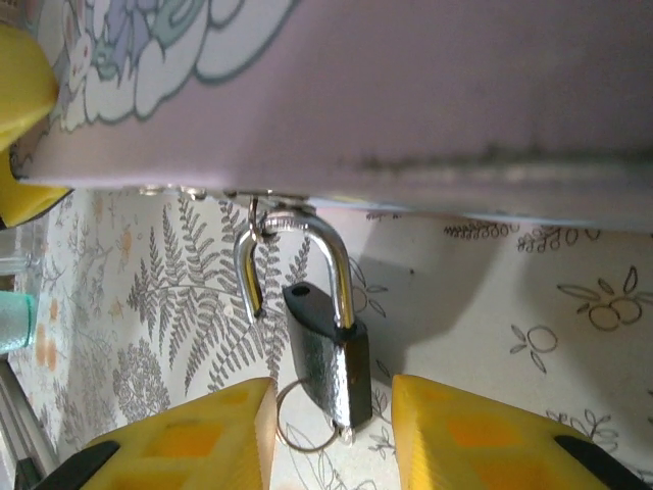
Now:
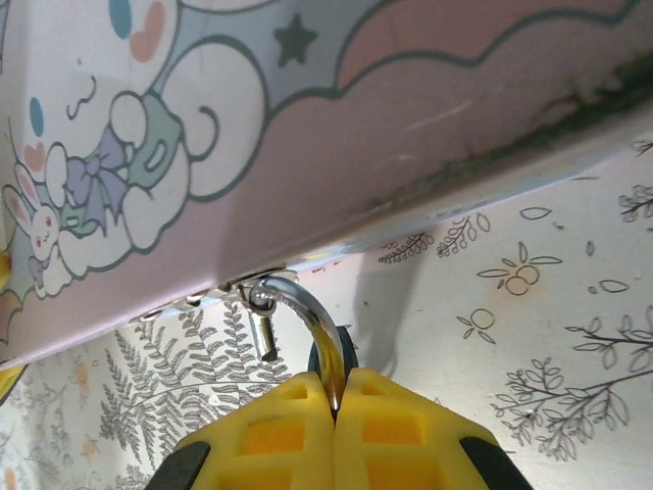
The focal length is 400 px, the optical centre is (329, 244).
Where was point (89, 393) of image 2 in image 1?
[128, 262]
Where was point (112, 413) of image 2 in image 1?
[141, 287]
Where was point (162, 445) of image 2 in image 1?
[173, 333]
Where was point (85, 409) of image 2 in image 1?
[121, 275]
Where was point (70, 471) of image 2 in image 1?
[97, 322]
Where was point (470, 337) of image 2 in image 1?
[519, 354]
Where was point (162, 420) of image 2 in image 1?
[179, 310]
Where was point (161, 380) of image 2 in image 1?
[189, 273]
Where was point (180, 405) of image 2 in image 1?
[198, 304]
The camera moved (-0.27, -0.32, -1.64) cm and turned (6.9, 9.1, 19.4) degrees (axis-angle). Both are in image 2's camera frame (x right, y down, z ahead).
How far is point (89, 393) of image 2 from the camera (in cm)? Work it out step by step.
Same point in image 1: (128, 262)
Lens distortion: small
Without the rotation = (128, 262) rotated by (-6.9, -9.1, -19.4) degrees = (65, 400)
Parallax in x = 65 - 89 = -24 px
Pixels from centre = 65 - 329 = -264 px
Depth = (focal length * move right - pixels from centre * move ahead) / parallax = (400 * (-0.27) - (-264) * (-1.64)) / (-24) = (-108 - 432.96) / (-24) = -540.96 / (-24) = 22.5 cm
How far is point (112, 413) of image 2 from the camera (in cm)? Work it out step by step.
Same point in image 1: (141, 287)
Lens distortion: small
Without the rotation = (141, 287) rotated by (-6.9, -9.1, -19.4) degrees = (88, 422)
Parallax in x = 88 - 112 = -24 px
Pixels from centre = 88 - 329 = -241 px
Depth = (focal length * move right - pixels from centre * move ahead) / parallax = (400 * (-0.27) - (-241) * (-1.64)) / (-24) = (-108 - 395.24) / (-24) = -503.24 / (-24) = 21.0 cm
